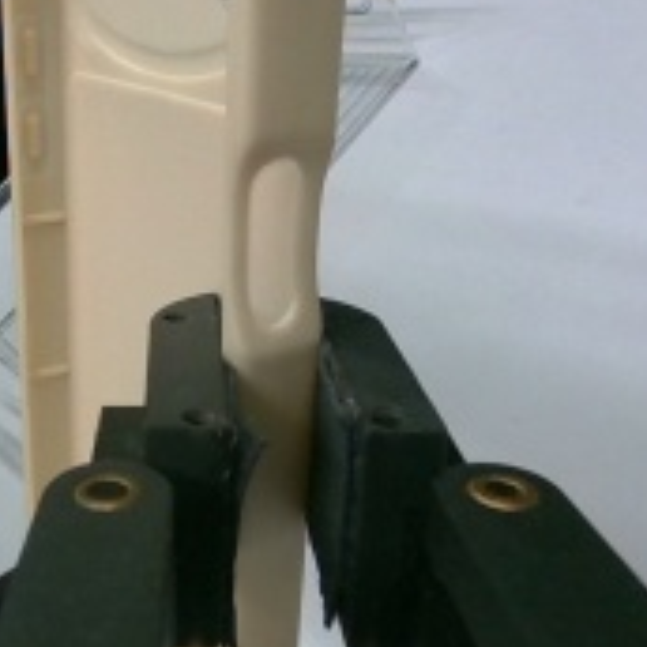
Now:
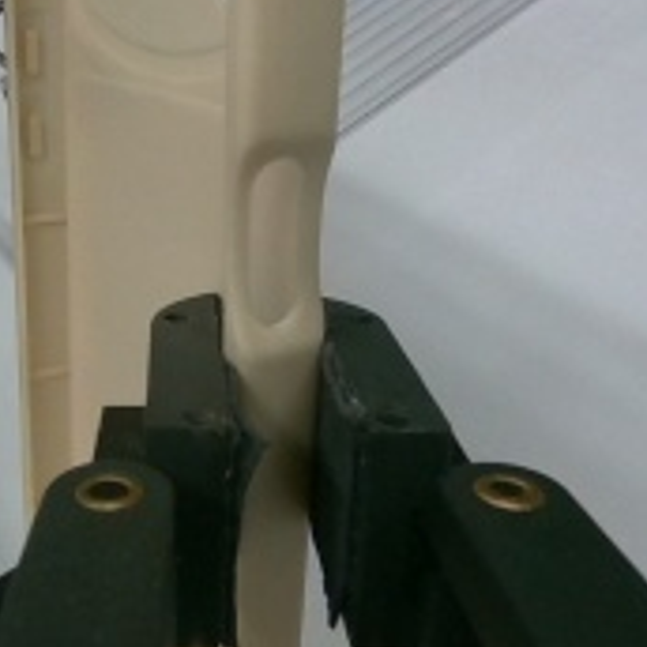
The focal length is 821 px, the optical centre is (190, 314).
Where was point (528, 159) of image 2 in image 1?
[369, 265]
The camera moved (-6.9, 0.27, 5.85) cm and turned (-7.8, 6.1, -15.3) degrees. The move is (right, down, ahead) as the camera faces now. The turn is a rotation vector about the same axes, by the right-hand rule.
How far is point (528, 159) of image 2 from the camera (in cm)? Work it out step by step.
Same point in image 1: (369, 265)
Lens distortion: small
Corrected for the turn = (369, 265) rotated by (7.8, -6.1, 15.3) degrees = (303, 192)
Disparity in x = 303 - 528 = -225 px
Pixels from centre = 303 - 190 = 113 px
Depth = (focal length * move right - pixels from centre * move ahead) / disparity = (821 * (-6.9) - 113 * 5.85) / (-225) = (-5664.9 - 661.05) / (-225) = -6325.95 / (-225) = 28.1 cm
